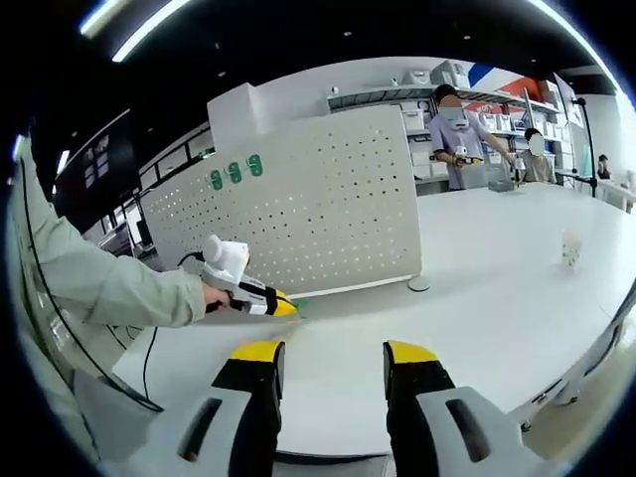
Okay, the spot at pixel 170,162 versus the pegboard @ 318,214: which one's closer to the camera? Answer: pegboard @ 318,214
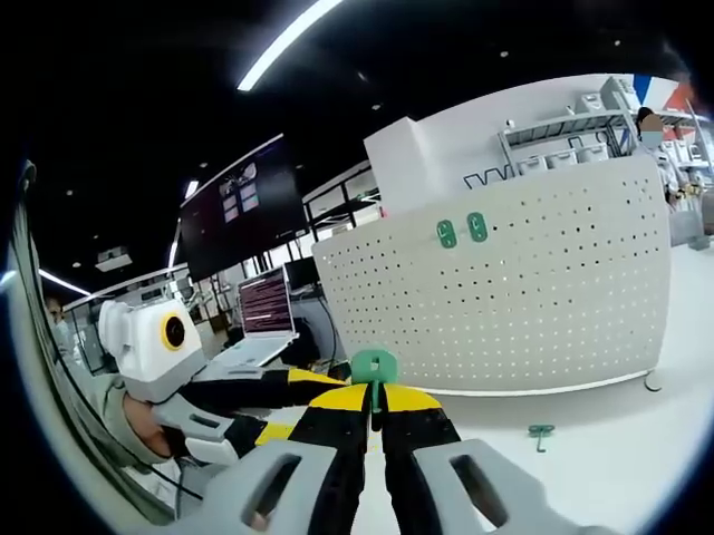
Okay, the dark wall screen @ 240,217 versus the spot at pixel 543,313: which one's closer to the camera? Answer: spot at pixel 543,313
